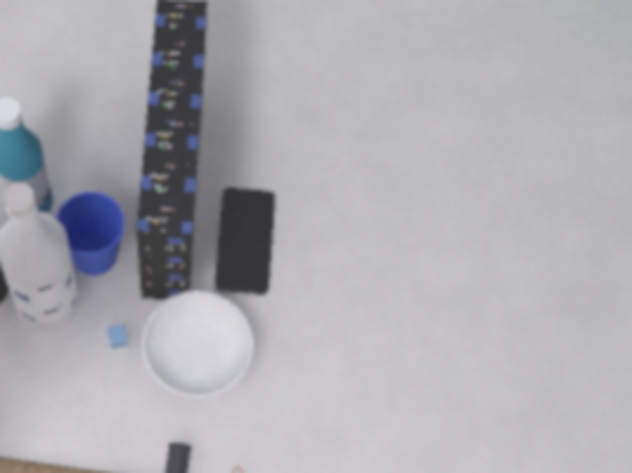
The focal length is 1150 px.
Report the depth value at the bottle at (20, 154). In m, please.

About 1.28 m.

The phone at (244, 242): more than 0.6 m from the lens or not? True or false?

True.

In three-dimensional space, how far apart are the bottle at (20, 154) and the phone at (244, 242), in m?

About 0.31 m.

Camera-to-surface at (538, 102) range, in m?

About 1.58 m.

